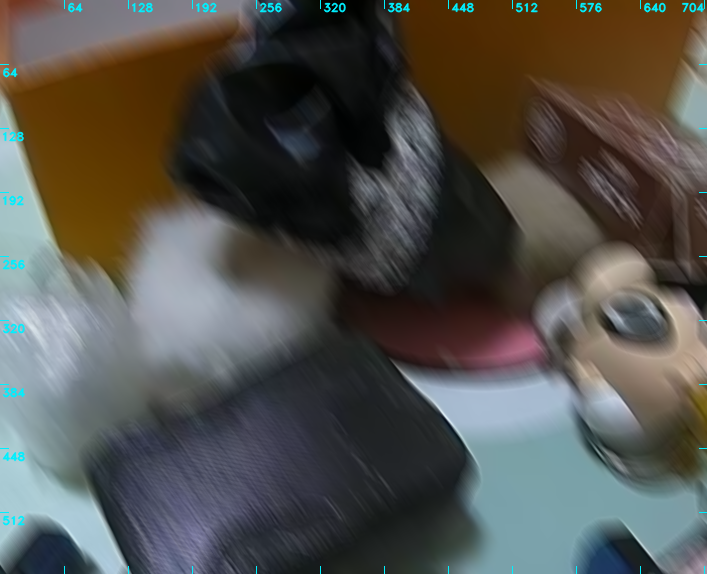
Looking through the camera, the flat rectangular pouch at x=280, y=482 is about 3.8 in away.
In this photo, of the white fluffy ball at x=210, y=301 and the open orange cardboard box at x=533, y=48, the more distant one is the open orange cardboard box.
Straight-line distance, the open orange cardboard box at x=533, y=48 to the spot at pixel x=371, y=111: 3.2 in.
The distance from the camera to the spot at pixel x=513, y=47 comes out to 6.7 in.
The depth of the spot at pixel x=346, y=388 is 4.3 in.
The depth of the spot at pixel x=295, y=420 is 4.1 in.
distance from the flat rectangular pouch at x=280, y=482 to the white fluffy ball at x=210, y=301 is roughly 1.8 in
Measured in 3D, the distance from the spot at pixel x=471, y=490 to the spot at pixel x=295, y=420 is 1.8 in.
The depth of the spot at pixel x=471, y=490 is 4.9 in.
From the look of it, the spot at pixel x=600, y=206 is 5.4 in from the camera.
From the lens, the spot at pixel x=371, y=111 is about 4.7 in away.
